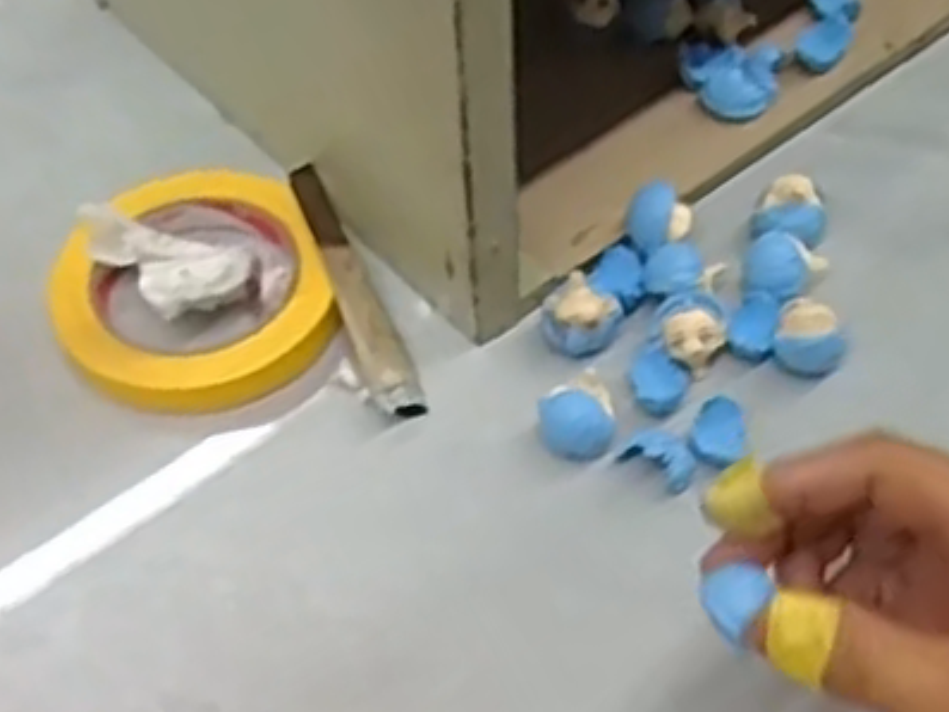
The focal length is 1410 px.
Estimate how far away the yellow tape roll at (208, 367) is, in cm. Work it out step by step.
Edges: (45, 294), (334, 296)
Physical size parallel to the image plane: about 11.1 cm
Size in the image = sqrt((334 - 45)^2 + (296 - 294)^2) = 289 px
Distance = focal length * physical size / size in the image = 1410 * 11.1 / 289 = 54.2 cm
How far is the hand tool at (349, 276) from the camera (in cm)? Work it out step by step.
Edges: (291, 170), (408, 419)
Physical size parallel to the image plane: about 10.5 cm
Size in the image = sqrt((408 - 291)^2 + (419 - 170)^2) = 275 px
Distance = focal length * physical size / size in the image = 1410 * 10.5 / 275 = 53.8 cm
